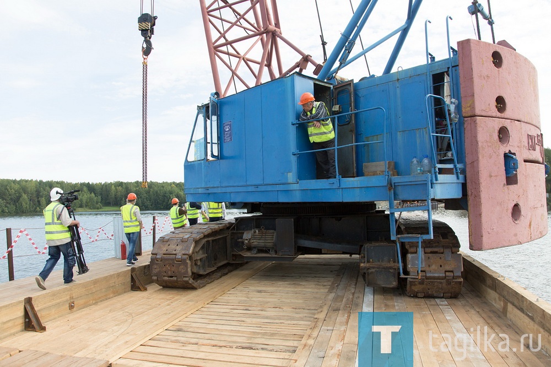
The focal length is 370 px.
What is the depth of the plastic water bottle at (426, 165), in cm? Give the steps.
Edge pixels: (426, 154), (426, 173)
Physical size ≈ 27.9 cm
Apparent size = 173 - 154 = 19 px
Depth = focal length × physical size / apparent size = 370 × 27.9 / 19 = 543.3 cm
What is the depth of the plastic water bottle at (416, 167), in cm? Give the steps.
Edge pixels: (414, 156), (416, 175)
Physical size ≈ 27.3 cm
Apparent size = √((416 - 414)² + (175 - 156)²) = 19 px
Depth = focal length × physical size / apparent size = 370 × 27.3 / 19 = 531.6 cm
